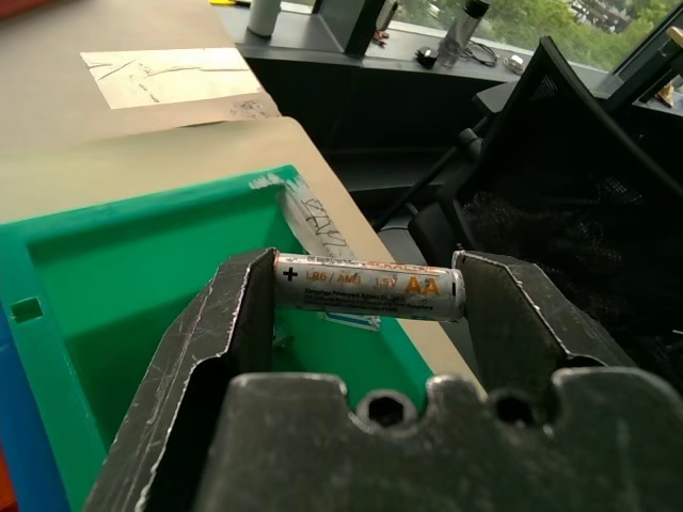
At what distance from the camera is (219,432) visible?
56mm

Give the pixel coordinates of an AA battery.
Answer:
[332, 282]

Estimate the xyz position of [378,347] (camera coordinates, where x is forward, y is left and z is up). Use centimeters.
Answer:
(17.4, -1.7, -3.8)

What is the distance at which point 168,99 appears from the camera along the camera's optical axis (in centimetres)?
32.3

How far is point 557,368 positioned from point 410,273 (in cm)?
4.6

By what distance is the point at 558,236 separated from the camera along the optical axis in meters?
0.797

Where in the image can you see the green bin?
(129, 289)

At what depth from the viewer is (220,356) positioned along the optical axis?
0.060 metres

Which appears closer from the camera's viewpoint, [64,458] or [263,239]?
[64,458]

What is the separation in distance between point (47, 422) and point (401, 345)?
0.391ft

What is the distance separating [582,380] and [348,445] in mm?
36

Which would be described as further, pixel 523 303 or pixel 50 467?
pixel 50 467

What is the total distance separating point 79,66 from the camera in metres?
0.305

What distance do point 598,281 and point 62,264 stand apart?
87.1 centimetres

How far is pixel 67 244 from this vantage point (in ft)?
0.469

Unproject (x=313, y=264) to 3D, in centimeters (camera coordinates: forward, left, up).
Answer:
(10.3, 0.6, -0.2)

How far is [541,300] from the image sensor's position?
6.9 cm

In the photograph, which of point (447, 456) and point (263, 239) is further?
point (263, 239)

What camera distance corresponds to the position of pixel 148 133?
0.295 meters
